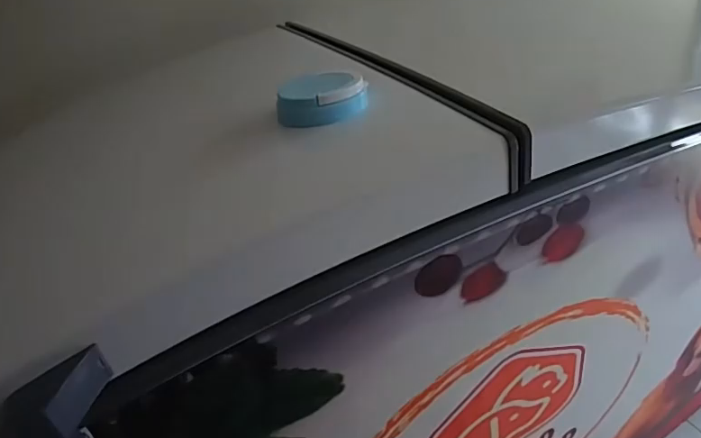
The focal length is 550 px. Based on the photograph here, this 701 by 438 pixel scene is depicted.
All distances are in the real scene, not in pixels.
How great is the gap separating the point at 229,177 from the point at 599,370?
0.545 meters

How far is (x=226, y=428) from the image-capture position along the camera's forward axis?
433 millimetres

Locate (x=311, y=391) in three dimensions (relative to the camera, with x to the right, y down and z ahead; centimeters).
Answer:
(-3.8, 14.4, 46.3)

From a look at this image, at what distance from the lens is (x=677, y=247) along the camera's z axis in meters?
0.626

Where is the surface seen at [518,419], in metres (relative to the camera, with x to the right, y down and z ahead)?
(0.203, 0.249, 0.632)

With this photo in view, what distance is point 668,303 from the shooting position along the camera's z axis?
2.239 ft

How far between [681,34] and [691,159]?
1441 millimetres

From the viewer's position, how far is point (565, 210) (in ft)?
1.645

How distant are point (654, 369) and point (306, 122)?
25.76 inches

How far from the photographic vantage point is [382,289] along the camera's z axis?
445 millimetres

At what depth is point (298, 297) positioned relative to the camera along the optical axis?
413mm

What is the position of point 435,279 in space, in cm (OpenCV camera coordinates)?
(7.2, 5.2, 46.5)

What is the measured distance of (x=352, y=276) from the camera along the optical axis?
16.71 inches

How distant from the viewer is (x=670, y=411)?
35.03 inches

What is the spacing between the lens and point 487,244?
475mm
